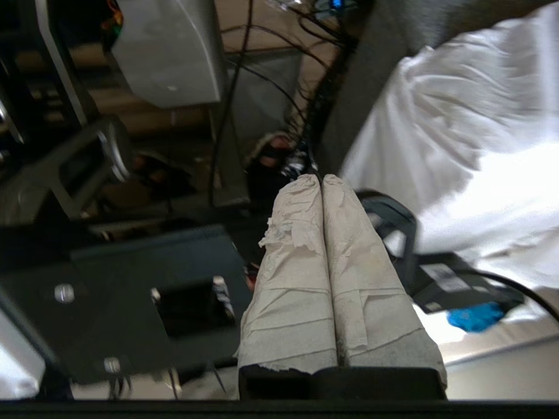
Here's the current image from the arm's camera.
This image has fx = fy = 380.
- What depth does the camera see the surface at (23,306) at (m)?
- Around 0.265 m.
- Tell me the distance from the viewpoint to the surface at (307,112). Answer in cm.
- Around 115.0 cm.
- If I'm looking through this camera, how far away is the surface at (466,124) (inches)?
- Around 22.1 in.
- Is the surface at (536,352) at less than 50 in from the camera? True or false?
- False.
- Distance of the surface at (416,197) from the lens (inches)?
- Around 27.9 in.
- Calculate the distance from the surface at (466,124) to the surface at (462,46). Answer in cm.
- Around 13.5 cm.
